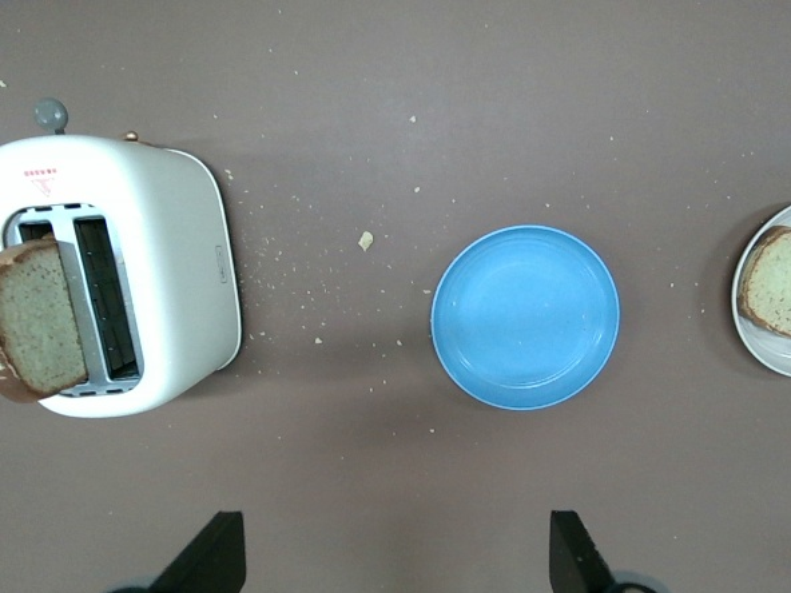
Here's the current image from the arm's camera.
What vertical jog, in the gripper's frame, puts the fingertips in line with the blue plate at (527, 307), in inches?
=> Up by 1.9 in.
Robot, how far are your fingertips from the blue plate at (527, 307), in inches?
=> Roughly 16.6 in.
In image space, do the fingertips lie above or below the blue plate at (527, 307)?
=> Below.
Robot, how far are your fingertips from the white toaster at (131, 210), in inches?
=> Roughly 13.5 in.
